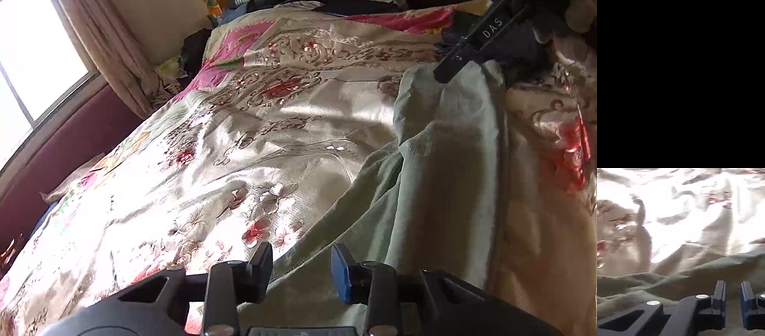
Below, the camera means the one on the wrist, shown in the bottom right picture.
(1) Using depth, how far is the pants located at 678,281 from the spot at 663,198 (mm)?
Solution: 243
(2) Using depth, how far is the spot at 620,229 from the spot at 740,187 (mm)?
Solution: 247
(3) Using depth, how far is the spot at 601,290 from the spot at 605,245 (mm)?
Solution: 112
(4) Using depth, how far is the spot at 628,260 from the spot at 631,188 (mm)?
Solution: 255
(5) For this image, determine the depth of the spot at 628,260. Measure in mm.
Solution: 330
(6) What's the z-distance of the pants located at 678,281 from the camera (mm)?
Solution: 259
